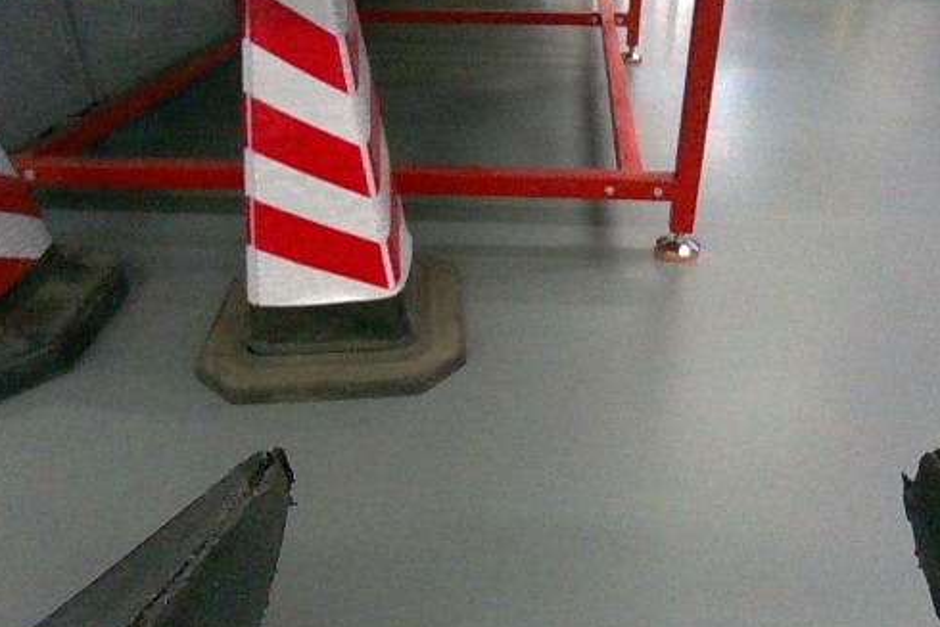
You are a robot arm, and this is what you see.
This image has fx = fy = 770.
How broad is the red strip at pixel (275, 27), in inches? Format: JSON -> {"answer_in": 2.1}
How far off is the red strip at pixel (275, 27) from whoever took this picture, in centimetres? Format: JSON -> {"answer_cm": 88.5}
